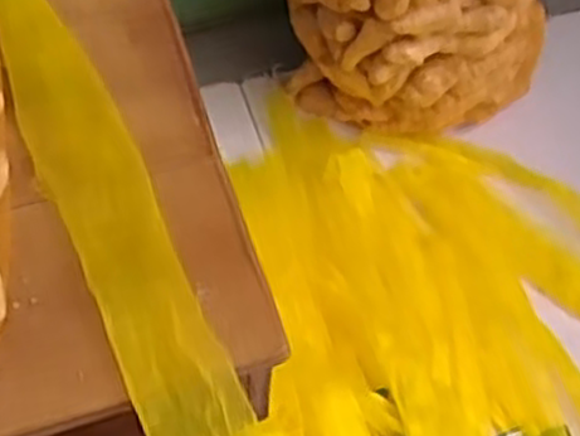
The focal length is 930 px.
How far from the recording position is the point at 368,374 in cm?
87.2

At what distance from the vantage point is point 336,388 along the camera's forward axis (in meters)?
0.812

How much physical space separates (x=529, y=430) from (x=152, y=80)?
0.538m

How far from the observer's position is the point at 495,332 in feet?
3.046

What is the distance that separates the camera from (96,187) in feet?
1.605

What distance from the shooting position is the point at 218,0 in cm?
108.0

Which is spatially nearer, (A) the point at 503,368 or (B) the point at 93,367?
(B) the point at 93,367

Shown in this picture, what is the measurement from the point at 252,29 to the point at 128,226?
2.186ft

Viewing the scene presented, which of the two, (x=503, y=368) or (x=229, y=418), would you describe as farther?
(x=503, y=368)

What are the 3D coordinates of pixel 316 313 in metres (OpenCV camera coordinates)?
(0.025, 0.090, 0.894)

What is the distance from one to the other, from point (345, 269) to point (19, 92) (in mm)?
464

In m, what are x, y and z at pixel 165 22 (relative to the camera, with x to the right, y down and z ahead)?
(-0.076, -0.119, 0.563)

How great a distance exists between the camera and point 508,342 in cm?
92.7

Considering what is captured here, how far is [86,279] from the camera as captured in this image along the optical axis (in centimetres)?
46.2

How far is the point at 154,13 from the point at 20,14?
7.9 cm

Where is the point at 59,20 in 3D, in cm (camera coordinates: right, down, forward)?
(-13.6, -11.7, 55.2)

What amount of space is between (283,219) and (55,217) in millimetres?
499

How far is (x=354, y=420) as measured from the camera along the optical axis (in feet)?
2.637

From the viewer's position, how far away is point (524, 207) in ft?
3.359

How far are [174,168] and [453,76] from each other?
50.9cm
